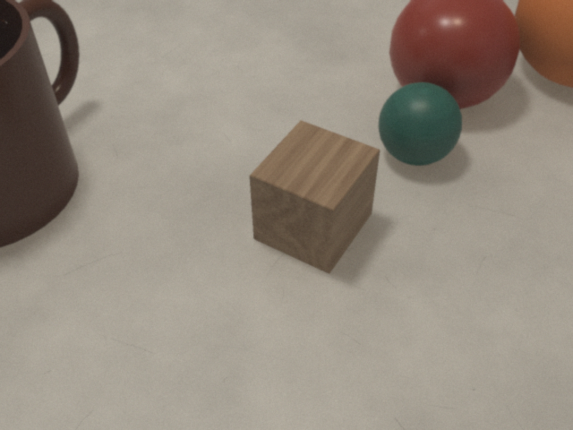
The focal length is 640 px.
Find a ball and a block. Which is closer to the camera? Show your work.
Ball: pixel (420, 124), depth ≈ 31.5 cm
Block: pixel (313, 194), depth ≈ 27.0 cm
Depths: 27.0 < 31.5
Closer to the camera: block
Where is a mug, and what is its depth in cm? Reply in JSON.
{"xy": [34, 120], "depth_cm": 28.6}
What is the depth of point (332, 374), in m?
0.261
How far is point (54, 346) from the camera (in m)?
0.271
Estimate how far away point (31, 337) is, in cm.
27.4
